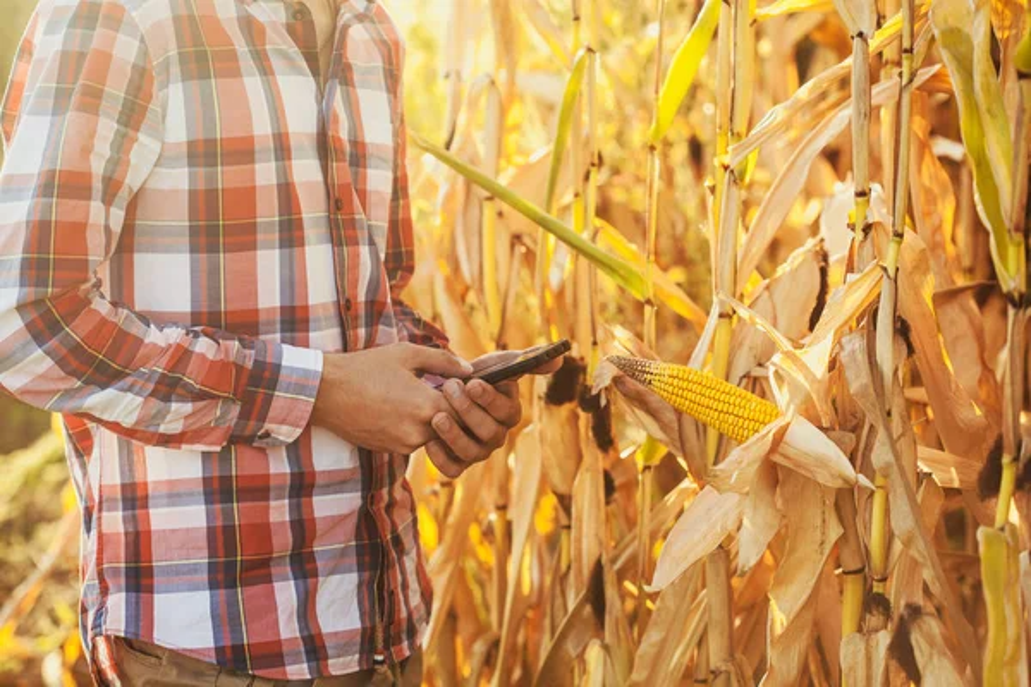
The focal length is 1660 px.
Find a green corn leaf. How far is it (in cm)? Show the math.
Location: (543, 222)
Edges: (409, 133), (646, 291)
Span in the image = √((646 − 409)² + (291 − 133)²) = 285 px
Actual span ≈ 35.2 cm
Distance from the camera = focal length × actual span ÷ span in the image = 1660 × 35.2 ÷ 285 = 205.0 cm
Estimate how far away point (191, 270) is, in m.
1.77
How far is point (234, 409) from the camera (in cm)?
176.2
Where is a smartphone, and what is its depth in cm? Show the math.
Location: (523, 363)
Edges: (469, 378), (569, 344)
Span in the image = √((569 − 469)² + (378 − 344)²) = 106 px
Actual span ≈ 11.3 cm
Distance from the camera = focal length × actual span ÷ span in the image = 1660 × 11.3 ÷ 106 = 177.0 cm
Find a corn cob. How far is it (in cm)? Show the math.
Location: (701, 395)
Edges: (609, 358), (768, 423)
Span in the image = √((768 − 609)² + (423 − 358)²) = 172 px
Actual span ≈ 18.7 cm
Distance from the camera = focal length × actual span ÷ span in the image = 1660 × 18.7 ÷ 172 = 180.5 cm
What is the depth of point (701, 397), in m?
1.80
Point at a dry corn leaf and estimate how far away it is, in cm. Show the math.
Location: (902, 490)
Edges: (844, 339), (971, 668)
Span in the image = √((971 − 844)² + (668 − 339)²) = 353 px
Actual span ≈ 36.9 cm
Distance from the camera = focal length × actual span ÷ span in the image = 1660 × 36.9 ÷ 353 = 173.5 cm
